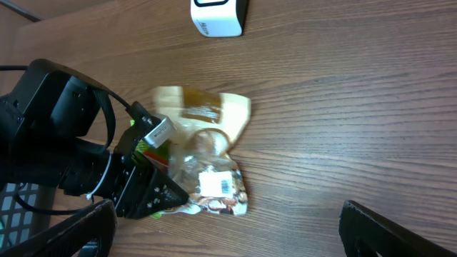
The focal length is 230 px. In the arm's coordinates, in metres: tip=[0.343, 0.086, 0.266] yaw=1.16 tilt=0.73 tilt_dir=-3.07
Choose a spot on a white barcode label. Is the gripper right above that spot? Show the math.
White barcode label: at (216, 181)
Going straight down, the gripper lands at: (297, 185)
Error right in the image ≈ -0.116 m
Error up in the image ≈ 0.005 m
Image right, in the arm's axes = (cos(yaw), sin(yaw)) = (cos(1.16), sin(1.16)) = (0.399, 0.917)
Image up, in the arm's axes = (-sin(yaw), cos(yaw)) = (-0.917, 0.399)
Move = error right * image right + error up * image up = -0.116 * (0.399, 0.917) + 0.005 * (-0.917, 0.399) = (-0.051, -0.104) m
Goal = tip + move = (0.343, 0.086) + (-0.051, -0.104) = (0.292, -0.018) m
Distance to move = sqrt((-0.051)^2 + (-0.104)^2) = 0.116 m
Lined up (within 0.02 m)? 0.116 >= 0.02, so no
